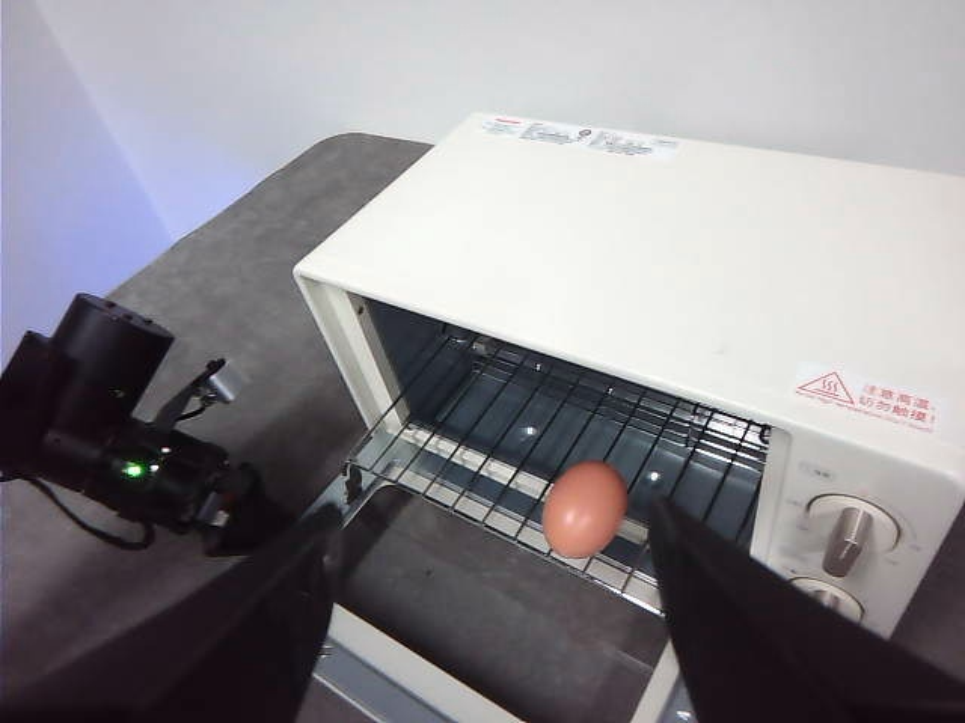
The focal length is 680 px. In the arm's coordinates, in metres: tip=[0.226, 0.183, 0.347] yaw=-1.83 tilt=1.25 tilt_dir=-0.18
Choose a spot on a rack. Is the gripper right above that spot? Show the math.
Rack: at (498, 439)
Where the gripper would land: below the image
Gap right in the image: about -0.057 m
Gap up in the image: about 0.287 m
Image right, in the arm's axes = (cos(yaw), sin(yaw)) = (cos(-1.83), sin(-1.83)) = (-0.256, -0.967)
Image up, in the arm's axes = (-sin(yaw), cos(yaw)) = (0.967, -0.256)
Move = gap right * image right + gap up * image up = -0.057 * (-0.256, -0.967) + 0.287 * (0.967, -0.256) = (0.292, -0.018) m
Target = tip + move = (0.226, 0.183) + (0.292, -0.018) = (0.518, 0.165) m
Length of the move = sqrt(0.292^2 + (-0.018)^2) = 0.293 m
Lined up (within 0.02 m)? 0.293 >= 0.02, so no
